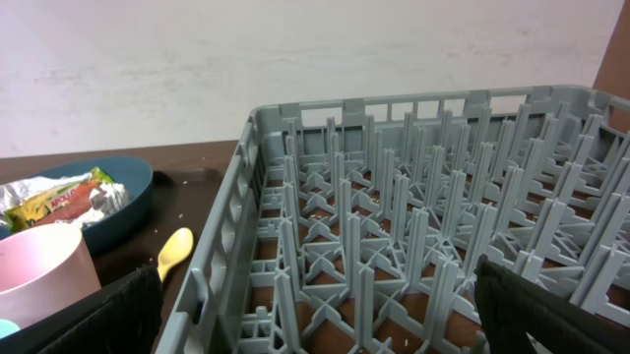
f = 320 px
Question: i need the depth for the spot at pixel (x=253, y=286)
Answer: Estimated at 12.0 inches.

Question: i need the depth for the spot at pixel (x=335, y=105)
Answer: Estimated at 18.6 inches.

Question: i need the depth for the spot at pixel (x=102, y=38)
Answer: Estimated at 20.6 inches.

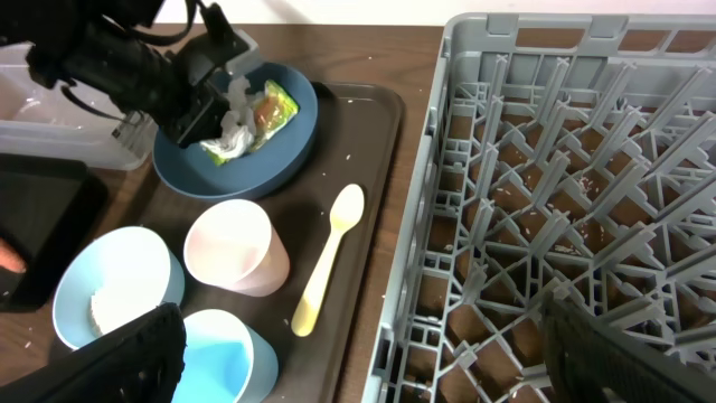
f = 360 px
Question: i need the depth for the spot at pixel (x=478, y=128)
Answer: Estimated at 16.0 inches.

Question: i need the depth for the spot at pixel (x=713, y=120)
Answer: Estimated at 11.2 inches.

Question: i need the depth for the spot at pixel (x=613, y=311)
Answer: Estimated at 11.2 inches.

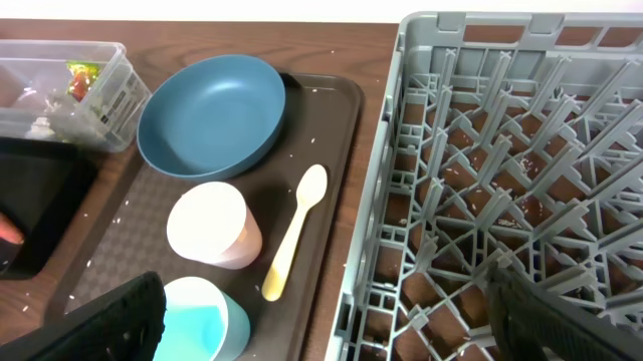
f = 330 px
Question: i need the depth for the spot at pixel (x=233, y=263)
Answer: Estimated at 13.0 inches.

Question: i need the depth for the spot at pixel (x=205, y=336)
Answer: Estimated at 12.9 inches.

Question: i need the depth for the spot at pixel (x=510, y=255)
Answer: Estimated at 12.0 inches.

